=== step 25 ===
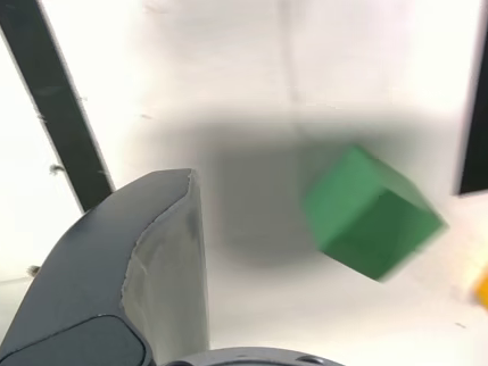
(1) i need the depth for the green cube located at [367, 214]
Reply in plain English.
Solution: Estimated at 7 inches.
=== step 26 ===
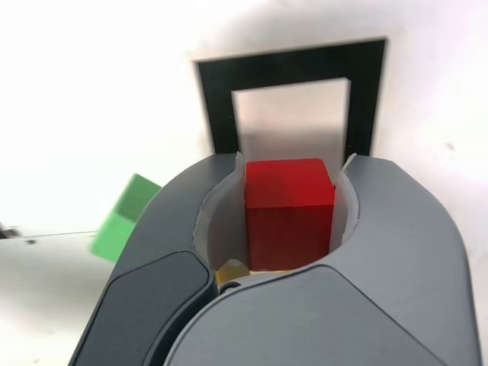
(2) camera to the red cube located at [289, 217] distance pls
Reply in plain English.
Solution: That's 5 inches.
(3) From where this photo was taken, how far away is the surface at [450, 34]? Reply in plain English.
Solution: I'd estimate 6 inches.
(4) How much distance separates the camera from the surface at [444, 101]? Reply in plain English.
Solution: I'd estimate 6 inches.
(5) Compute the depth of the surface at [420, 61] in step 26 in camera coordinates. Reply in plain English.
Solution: The depth is 6 inches.
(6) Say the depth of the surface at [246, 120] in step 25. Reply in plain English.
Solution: It's roughly 8 inches from the lens.
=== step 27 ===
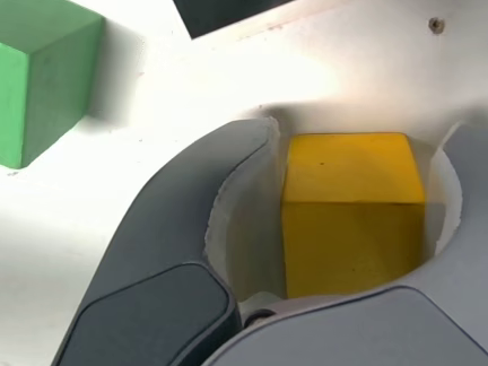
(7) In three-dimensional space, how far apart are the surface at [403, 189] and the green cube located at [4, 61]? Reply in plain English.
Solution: Roughly 4 inches.
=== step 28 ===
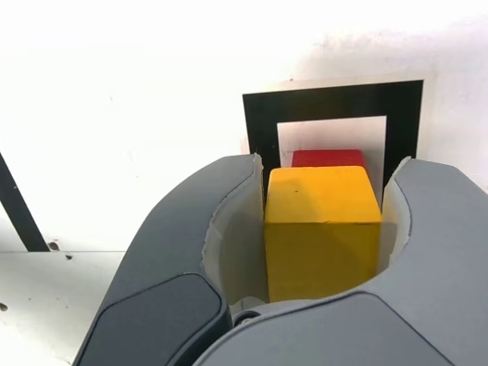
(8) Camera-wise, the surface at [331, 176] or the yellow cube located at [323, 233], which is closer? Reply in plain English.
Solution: The yellow cube located at [323, 233], I think.
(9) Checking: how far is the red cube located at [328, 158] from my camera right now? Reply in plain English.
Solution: About 8 inches from the camera.
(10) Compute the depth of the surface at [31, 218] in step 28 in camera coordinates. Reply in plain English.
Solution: 11 inches or so.
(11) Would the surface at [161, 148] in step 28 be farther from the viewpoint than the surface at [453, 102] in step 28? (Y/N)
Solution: Y
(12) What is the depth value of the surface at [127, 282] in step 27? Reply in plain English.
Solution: Approximately 3 inches.
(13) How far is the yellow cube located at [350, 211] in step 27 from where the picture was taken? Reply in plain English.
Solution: 5 inches, roughly.
